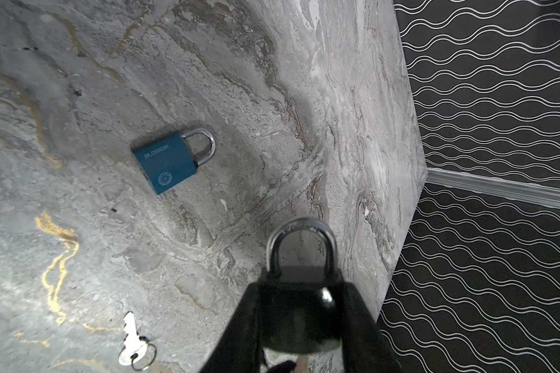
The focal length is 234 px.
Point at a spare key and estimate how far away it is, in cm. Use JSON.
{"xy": [131, 342], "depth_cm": 19.4}
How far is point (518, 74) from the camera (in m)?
0.478
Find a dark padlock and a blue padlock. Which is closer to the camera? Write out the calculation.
Dark padlock: at (292, 320), depth ≈ 8.2 cm
Blue padlock: at (168, 162), depth ≈ 18.5 cm
Depths: 8.2 < 18.5
Answer: dark padlock
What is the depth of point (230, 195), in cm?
24.6
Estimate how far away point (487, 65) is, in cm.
49.5
